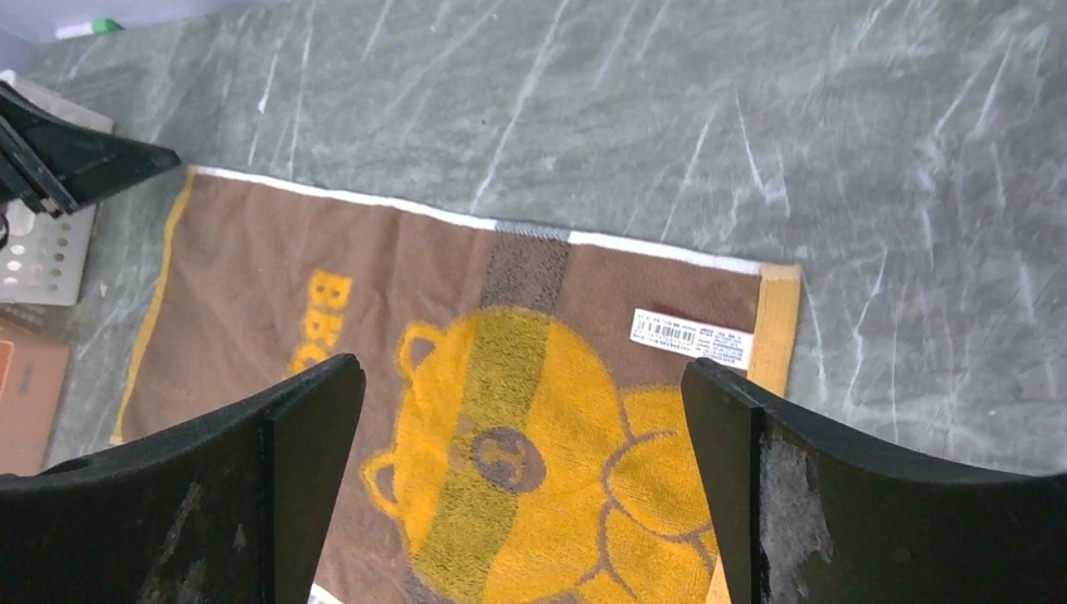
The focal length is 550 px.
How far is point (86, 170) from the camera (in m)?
0.403
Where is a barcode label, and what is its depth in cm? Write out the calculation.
Pixel: (691, 339)
Opposite edges: (633, 323), (750, 353)
Size in the image = sqrt((750 - 633)**2 + (353 - 323)**2) = 121 px
True size ~ 5.5 cm
Distance = focal length * true size / size in the image = 550 * 5.5 / 121 = 25.0 cm
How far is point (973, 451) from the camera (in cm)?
20.2
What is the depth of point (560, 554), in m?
0.267
